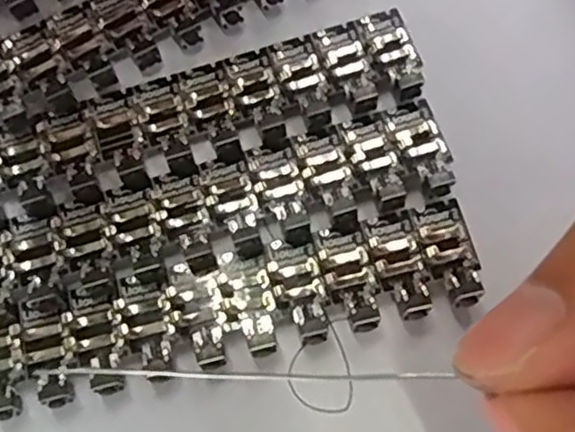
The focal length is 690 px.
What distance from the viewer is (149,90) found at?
162 millimetres

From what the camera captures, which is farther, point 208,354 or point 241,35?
point 241,35

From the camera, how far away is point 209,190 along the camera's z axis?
157mm

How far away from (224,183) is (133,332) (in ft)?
0.127

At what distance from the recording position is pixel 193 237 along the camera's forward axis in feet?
0.505

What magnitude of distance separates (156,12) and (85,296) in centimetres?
6.9

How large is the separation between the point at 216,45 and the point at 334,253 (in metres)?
0.059

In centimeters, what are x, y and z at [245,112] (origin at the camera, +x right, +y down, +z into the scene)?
(-1.0, -2.4, 16.0)

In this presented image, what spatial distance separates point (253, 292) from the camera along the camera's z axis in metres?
0.150

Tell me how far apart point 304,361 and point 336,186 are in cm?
3.9

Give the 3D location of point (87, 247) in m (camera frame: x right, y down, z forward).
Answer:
(-0.045, 0.007, 0.153)

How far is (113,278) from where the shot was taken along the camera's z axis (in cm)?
15.2

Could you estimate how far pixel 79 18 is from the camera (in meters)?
0.166

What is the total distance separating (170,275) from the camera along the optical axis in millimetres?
152

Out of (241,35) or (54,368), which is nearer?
(54,368)

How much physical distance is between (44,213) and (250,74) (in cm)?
5.8

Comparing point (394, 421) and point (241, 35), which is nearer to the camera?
point (394, 421)

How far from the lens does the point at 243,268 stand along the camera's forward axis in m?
0.152

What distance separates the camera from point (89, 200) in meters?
0.157

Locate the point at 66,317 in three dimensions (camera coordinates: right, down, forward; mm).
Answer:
(-48, 22, 149)

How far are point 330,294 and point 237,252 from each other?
23 millimetres
